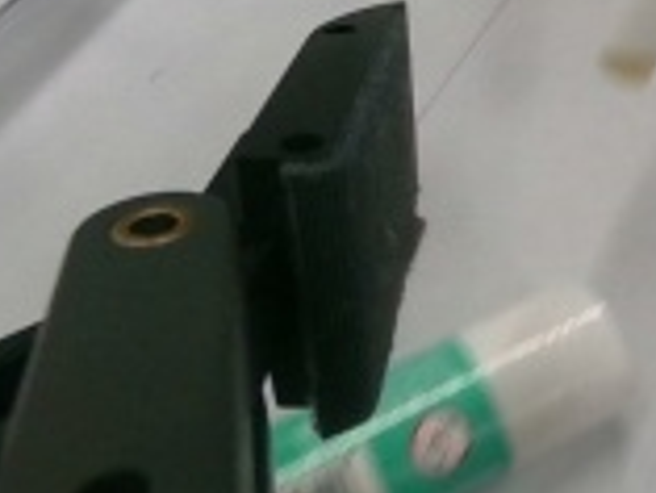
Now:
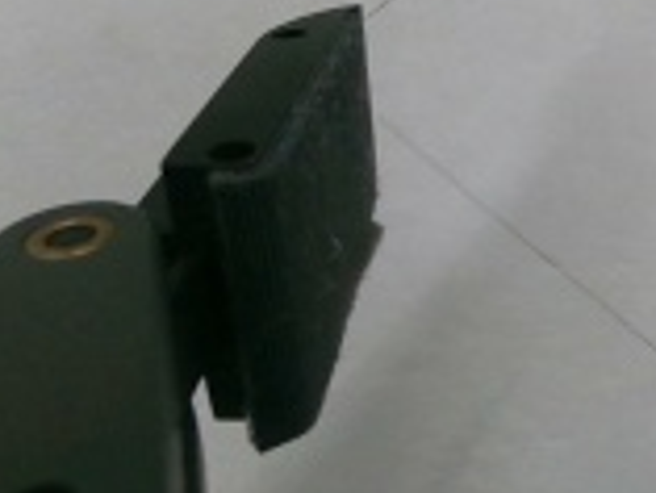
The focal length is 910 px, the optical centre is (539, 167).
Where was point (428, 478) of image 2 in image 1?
out of view
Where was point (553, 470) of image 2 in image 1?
out of view
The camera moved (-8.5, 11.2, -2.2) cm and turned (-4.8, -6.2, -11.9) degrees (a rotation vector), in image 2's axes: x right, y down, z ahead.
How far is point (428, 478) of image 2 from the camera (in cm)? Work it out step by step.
In image 1: out of view, so can't triangulate
Depth by eye ≈ 12.8 cm
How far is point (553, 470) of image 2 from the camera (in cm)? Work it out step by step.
In image 1: out of view, so can't triangulate
Depth by eye ≈ 12.9 cm
